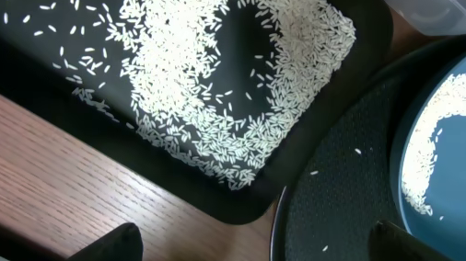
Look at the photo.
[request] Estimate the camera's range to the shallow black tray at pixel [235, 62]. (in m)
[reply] 0.233 metres
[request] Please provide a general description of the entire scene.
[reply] A black tray with rounded corners holds many loose white grains resembling rice and rests on a wooden surface. To its right is a round, dark object with a few stray grains on it, beside a blue vessel that also contains white grains. Part of a translucent object is visible at the upper right, and dark shapes appear along the bottom edge.
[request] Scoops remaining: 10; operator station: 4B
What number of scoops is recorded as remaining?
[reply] 10 scoops
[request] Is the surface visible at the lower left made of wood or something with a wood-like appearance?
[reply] Yes, it has a wood-like appearance.
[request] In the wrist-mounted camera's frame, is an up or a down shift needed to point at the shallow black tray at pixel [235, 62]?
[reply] up
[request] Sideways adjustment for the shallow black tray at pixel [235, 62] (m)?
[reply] left by 0.016 metres
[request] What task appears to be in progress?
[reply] Transferring or scooping rice-like grains
